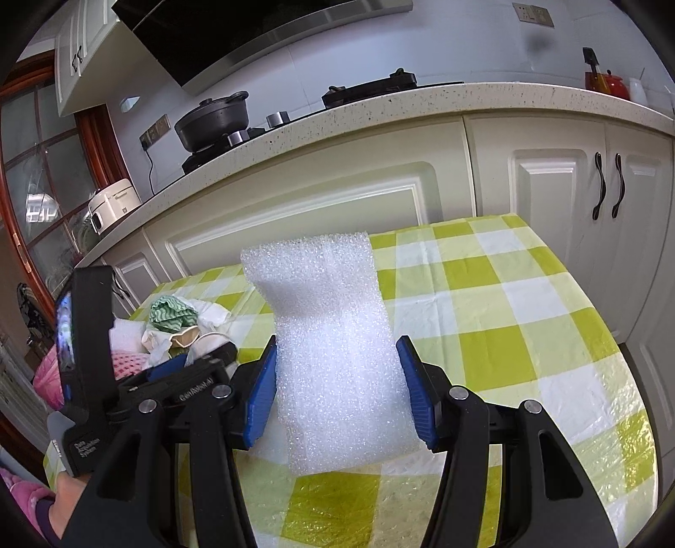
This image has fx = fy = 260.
What is the distance between the camera and the white foam sheet at column 325, row 337? No need to be exact.

Around 0.11 m.

How far is the point at column 194, row 350 from me, looking through this camera? No need to be exact.

It's roughly 0.19 m from the lens.

the depth at the point at column 288, row 416? No need to be exact.

0.09 m or so.

